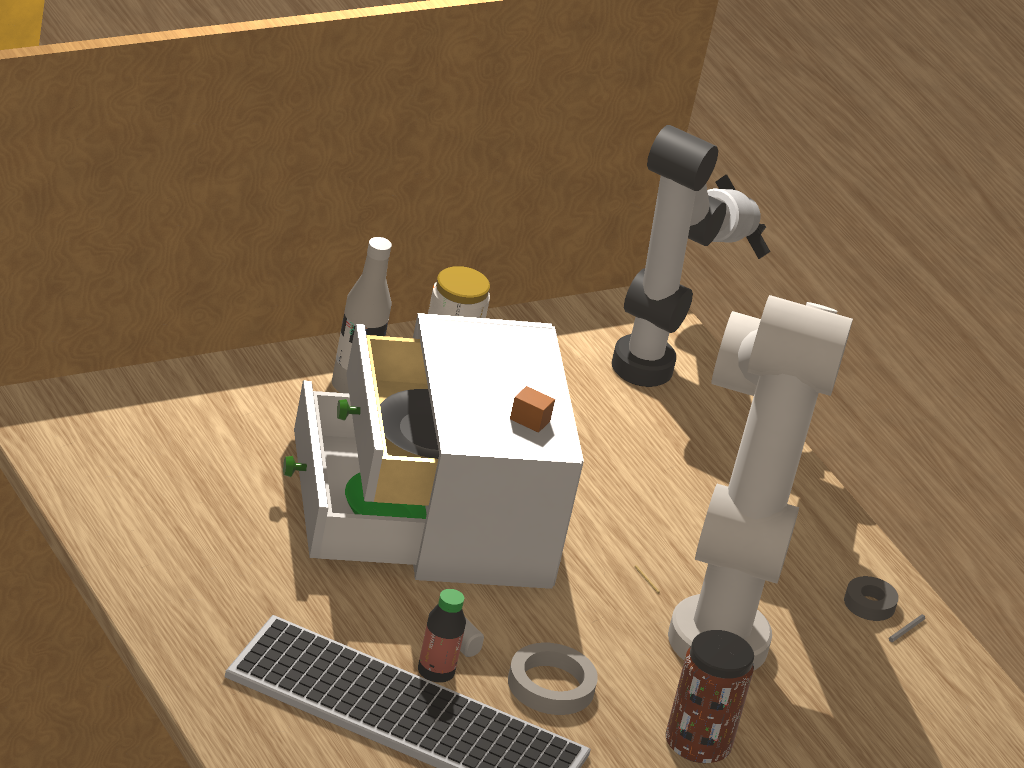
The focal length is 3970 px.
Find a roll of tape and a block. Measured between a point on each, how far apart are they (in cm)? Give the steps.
Roll of tape: pixel (546, 696), depth: about 486.6 cm
Block: pixel (532, 409), depth: about 498.8 cm
Gap in the image plane: about 35.1 cm
Depth gap = 498.8 - 486.6 = 12.2 cm
Total distance = sqrt(gap in the image plane^2 + depth gap^2) = sqrt(35.1^2 + 12.2^2) = 37.2 cm
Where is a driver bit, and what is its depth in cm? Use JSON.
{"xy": [907, 628], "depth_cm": 513.2}
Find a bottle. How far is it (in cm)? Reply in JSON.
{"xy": [443, 638], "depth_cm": 484.8}
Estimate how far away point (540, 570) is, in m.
5.059
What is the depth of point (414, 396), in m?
5.156
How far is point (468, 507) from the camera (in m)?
4.984
